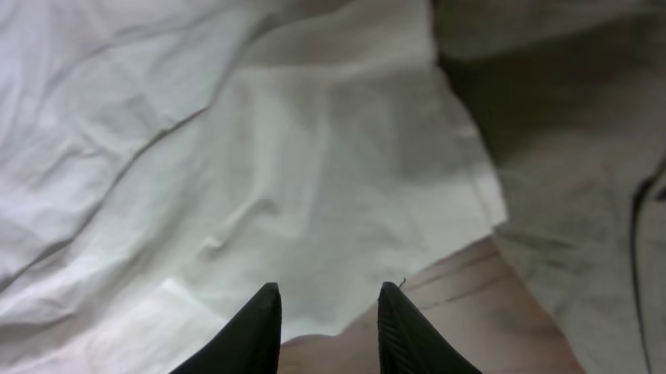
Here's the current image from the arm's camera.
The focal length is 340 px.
Which way should you move, and how far in each direction, so you point directly at the white fabric @ (241,150) (mm)? A rough figure will do.
Answer:
left 41 mm, then up 22 mm
How far must you still advance to be level with the white fabric @ (241,150) (mm)? A rough figure will do.
Answer:
75 mm
